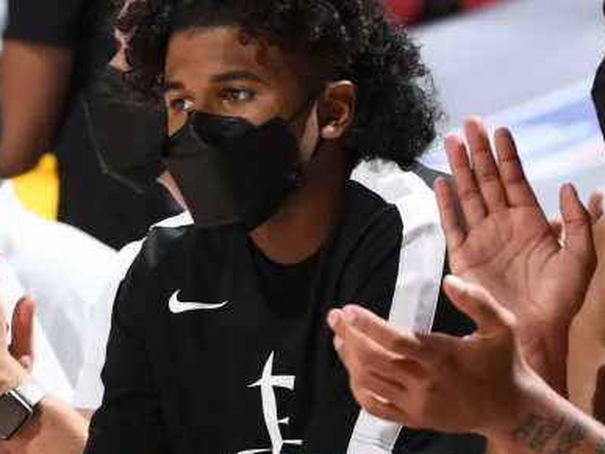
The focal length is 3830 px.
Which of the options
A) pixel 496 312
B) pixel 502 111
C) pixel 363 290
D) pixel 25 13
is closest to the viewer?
pixel 496 312

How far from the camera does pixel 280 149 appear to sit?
4703 millimetres

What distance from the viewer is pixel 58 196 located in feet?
26.4

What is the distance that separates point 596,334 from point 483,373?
3.31 feet

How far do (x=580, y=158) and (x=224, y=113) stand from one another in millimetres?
2758

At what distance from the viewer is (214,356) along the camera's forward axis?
188 inches

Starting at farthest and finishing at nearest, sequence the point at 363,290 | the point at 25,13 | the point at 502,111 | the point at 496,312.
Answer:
the point at 502,111, the point at 25,13, the point at 363,290, the point at 496,312

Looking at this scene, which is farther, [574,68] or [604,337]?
[574,68]

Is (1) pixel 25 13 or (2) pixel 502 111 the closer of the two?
(1) pixel 25 13

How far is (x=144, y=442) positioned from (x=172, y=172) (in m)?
0.36

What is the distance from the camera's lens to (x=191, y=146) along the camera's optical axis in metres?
4.70

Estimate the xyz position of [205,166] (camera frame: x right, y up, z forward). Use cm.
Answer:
(-12, 7, 467)

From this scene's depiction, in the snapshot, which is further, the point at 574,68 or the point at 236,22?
the point at 574,68

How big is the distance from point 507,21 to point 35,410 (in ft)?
19.2

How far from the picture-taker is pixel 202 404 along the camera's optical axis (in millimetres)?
4789

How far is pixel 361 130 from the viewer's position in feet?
16.0

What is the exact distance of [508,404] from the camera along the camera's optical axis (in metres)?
3.89

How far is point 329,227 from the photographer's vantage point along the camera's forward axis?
188 inches

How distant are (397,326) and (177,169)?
0.66 metres

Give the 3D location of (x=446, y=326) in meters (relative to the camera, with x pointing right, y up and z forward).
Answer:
(0.17, -0.12, 4.56)

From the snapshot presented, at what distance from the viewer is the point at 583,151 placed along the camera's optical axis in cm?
744

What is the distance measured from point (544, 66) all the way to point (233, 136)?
5104 millimetres

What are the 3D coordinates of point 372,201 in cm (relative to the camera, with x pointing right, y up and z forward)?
(9, 3, 470)
